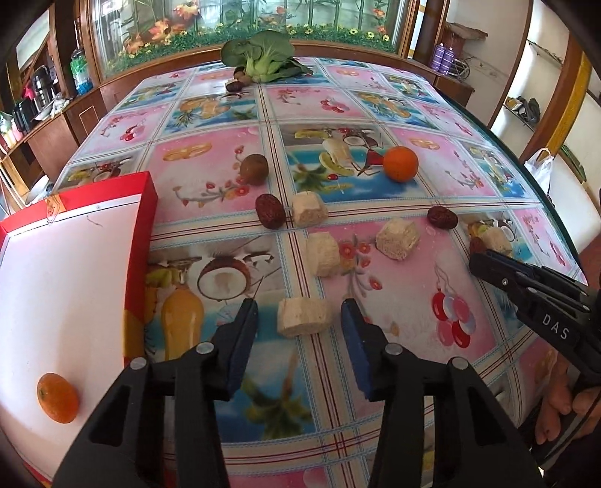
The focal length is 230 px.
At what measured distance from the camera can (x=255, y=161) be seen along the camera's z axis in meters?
0.167

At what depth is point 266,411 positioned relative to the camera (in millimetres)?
95

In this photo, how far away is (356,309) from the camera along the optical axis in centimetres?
10.5

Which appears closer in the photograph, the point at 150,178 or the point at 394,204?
the point at 150,178

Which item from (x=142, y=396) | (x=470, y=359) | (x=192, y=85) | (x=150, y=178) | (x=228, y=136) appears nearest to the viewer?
(x=142, y=396)

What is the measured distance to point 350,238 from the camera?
158 millimetres

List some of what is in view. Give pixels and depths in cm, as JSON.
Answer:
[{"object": "pale chunk", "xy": [304, 317], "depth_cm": 10.5}, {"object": "tablecloth", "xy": [210, 180], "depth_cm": 18.1}]

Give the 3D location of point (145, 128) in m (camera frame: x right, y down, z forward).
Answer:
(-0.210, -0.163, 0.234)

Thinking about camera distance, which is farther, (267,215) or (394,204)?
(394,204)

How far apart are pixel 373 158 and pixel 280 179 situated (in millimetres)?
103

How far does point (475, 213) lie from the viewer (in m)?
0.189

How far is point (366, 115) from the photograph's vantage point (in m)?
0.273

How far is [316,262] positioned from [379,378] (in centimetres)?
7.4

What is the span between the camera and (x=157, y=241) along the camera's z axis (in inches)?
5.71

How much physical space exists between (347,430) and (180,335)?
4.18 inches

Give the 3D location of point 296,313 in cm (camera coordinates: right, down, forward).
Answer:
(-0.1, 3.1, 10.6)

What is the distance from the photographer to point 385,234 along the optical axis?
14.2 cm

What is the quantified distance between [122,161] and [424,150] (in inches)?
14.41
